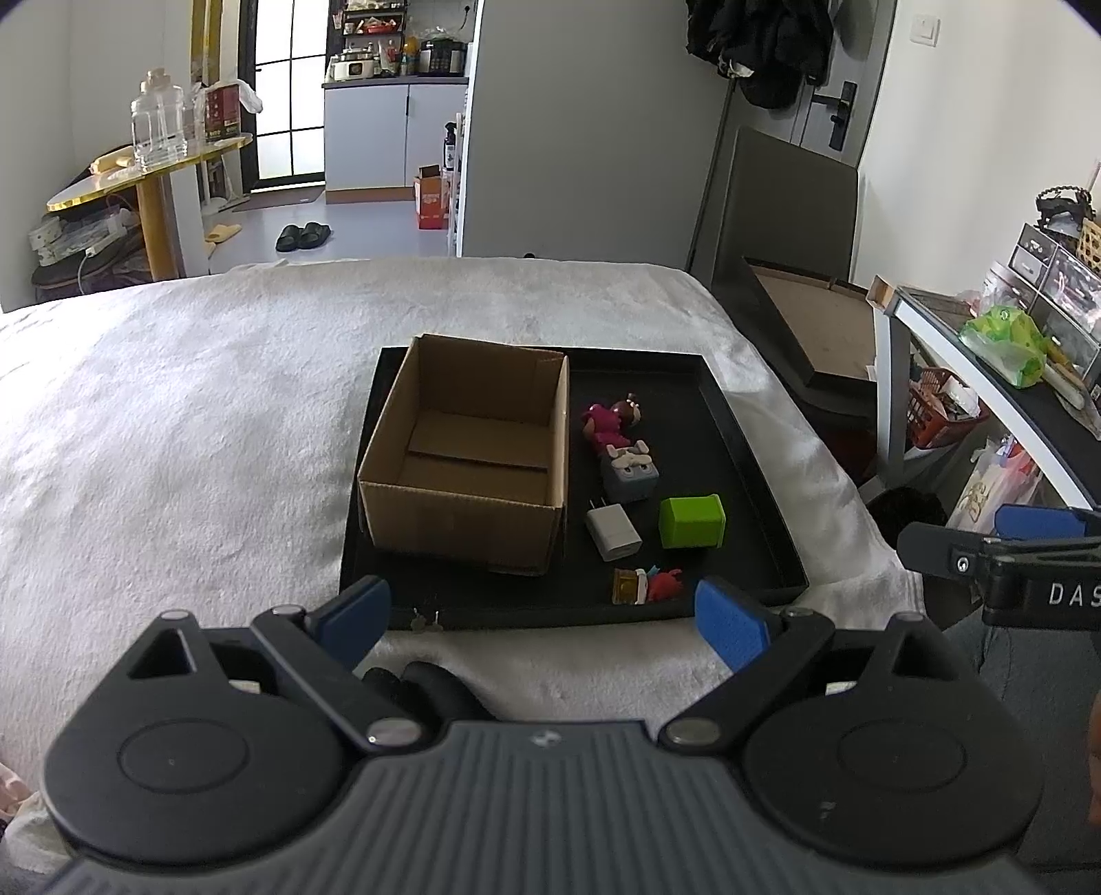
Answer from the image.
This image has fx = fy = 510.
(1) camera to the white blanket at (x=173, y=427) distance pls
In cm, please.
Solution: 47.2 cm
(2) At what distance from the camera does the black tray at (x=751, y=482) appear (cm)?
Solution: 49.5 cm
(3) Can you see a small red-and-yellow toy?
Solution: Yes
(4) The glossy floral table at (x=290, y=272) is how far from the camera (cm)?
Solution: This photo doesn't show any glossy floral table.
